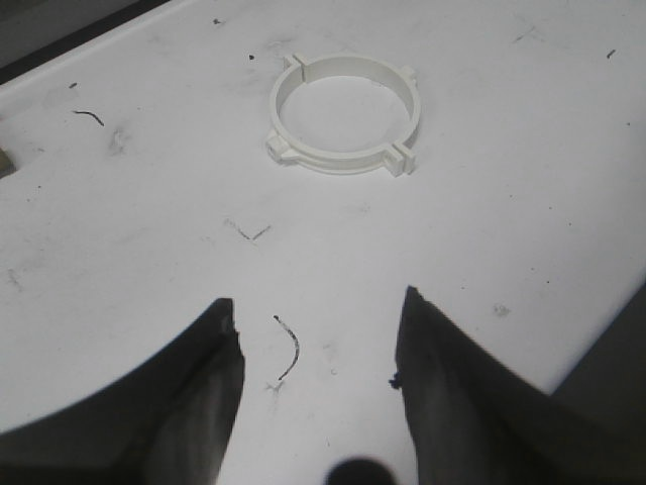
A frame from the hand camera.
Quick one: depth of the point at x=220, y=225?
Options: 54.2 inches | 14.4 inches | 22.4 inches | 34.9 inches
14.4 inches
Is the point at x=237, y=322 located more distant from the camera compared to the point at x=266, y=75?
Options: No | Yes
No
Find the depth of the point at x=194, y=313.
Options: 13.0 inches | 24.2 inches
13.0 inches
Distance of the point at x=47, y=323 from the lens?
Options: 19.3 inches | 12.9 inches
12.9 inches
